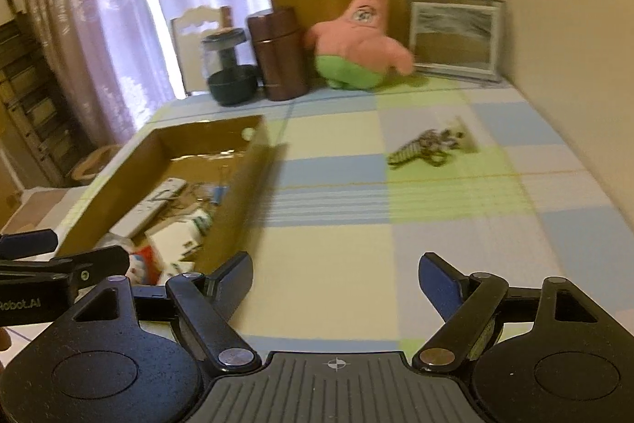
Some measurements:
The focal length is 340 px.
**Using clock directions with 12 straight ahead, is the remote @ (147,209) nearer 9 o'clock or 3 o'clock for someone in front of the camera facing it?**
3 o'clock.

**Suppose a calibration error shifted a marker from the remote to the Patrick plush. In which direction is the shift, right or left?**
Right.

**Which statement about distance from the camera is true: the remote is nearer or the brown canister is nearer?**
The remote is nearer.

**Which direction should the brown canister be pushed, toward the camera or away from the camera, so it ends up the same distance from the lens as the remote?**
Toward the camera.

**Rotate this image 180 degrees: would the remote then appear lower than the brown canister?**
No.

